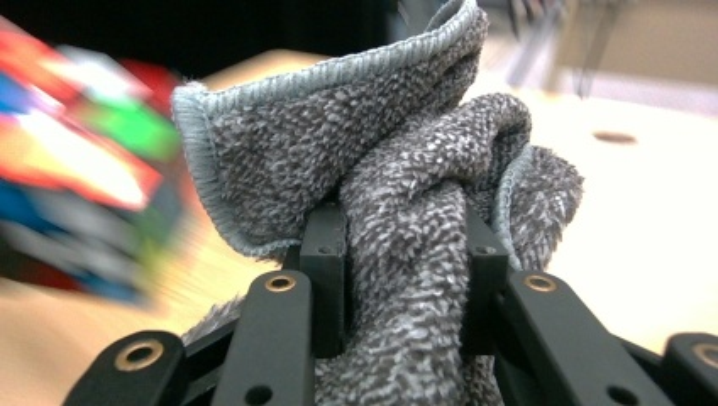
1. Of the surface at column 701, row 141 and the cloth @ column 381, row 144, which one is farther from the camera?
The surface at column 701, row 141
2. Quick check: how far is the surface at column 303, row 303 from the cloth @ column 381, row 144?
45 mm
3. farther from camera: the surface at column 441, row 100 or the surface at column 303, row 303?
The surface at column 441, row 100
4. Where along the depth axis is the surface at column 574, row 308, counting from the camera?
63 mm
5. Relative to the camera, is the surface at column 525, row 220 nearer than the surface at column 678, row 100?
Yes
